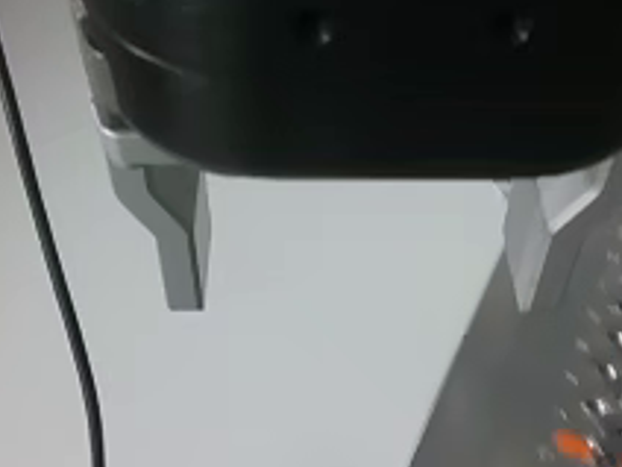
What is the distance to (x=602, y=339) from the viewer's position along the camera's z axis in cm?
40.7

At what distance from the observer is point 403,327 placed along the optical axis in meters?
1.255

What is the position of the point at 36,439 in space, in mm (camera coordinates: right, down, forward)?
(-357, 267, 1154)

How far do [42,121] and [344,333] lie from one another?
0.739 metres

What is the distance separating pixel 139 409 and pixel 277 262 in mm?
310

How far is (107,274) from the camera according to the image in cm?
136.7

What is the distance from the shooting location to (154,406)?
46.67 inches

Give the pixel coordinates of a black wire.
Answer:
[33,204]

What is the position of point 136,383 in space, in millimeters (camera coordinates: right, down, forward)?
(-239, 205, 1212)

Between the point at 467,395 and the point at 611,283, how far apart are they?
9.9cm

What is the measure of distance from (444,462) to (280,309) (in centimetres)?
92.6

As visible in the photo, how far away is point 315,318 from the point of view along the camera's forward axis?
126.9 cm

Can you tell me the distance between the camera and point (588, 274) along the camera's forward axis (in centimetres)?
43.3

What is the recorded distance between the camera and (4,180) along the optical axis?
4.949 ft

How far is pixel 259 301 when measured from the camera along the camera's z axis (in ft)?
4.260
